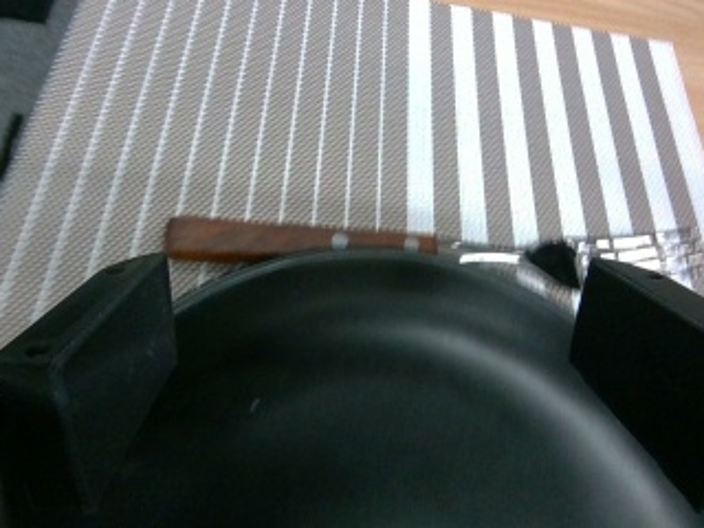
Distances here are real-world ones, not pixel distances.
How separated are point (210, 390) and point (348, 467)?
0.049 meters

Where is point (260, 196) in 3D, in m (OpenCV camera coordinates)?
(-0.036, -0.026, 0.187)

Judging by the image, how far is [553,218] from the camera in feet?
0.681

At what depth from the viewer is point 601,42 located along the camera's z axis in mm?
260

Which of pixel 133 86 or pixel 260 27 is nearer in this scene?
pixel 133 86

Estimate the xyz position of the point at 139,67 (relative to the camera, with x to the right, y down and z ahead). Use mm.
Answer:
(-92, -85, 202)

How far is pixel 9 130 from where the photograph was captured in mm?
825

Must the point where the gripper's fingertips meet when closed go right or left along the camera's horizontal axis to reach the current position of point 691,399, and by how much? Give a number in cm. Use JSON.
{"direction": "right", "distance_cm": 4.6}

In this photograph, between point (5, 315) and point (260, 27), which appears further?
point (260, 27)

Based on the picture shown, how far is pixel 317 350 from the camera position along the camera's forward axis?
0.155 metres

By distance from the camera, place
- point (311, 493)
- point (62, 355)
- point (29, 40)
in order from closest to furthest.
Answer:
1. point (62, 355)
2. point (311, 493)
3. point (29, 40)

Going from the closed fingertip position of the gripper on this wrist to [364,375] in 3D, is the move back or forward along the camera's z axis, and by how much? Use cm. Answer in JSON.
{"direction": "forward", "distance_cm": 4.3}

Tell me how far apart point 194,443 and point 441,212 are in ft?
0.415

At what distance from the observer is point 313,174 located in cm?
19.5

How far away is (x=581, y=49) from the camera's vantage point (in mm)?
255

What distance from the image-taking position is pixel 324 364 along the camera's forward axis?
0.509ft

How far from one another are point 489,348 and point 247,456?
0.086 m

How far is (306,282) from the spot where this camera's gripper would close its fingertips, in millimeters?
43

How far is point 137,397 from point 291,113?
154mm

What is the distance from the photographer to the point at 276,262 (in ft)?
0.486

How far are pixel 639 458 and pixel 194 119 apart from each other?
20.3 cm

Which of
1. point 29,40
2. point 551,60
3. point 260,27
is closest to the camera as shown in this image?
point 260,27

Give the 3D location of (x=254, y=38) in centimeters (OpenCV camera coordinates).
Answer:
(-4.6, -10.5, 21.9)

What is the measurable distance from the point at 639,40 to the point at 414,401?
9.49 inches

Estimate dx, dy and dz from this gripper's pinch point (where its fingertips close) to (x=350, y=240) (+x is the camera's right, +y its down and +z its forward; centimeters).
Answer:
(-0.5, -1.6, 6.8)

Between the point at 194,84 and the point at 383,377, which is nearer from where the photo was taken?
the point at 383,377

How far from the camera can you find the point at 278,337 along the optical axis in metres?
0.151
